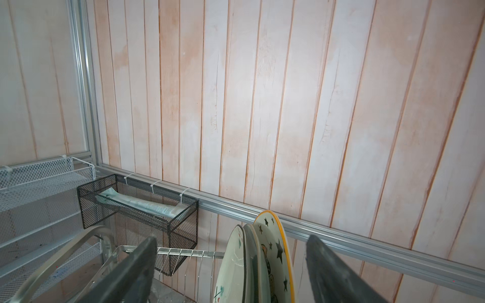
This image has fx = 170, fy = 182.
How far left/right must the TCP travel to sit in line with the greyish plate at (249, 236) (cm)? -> 2.1 to the right
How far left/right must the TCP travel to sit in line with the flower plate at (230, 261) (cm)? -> 0.5 to the left
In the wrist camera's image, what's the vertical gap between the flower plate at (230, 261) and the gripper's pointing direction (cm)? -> 20.5 down
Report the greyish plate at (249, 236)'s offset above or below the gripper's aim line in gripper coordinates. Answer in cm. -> 11.4 down
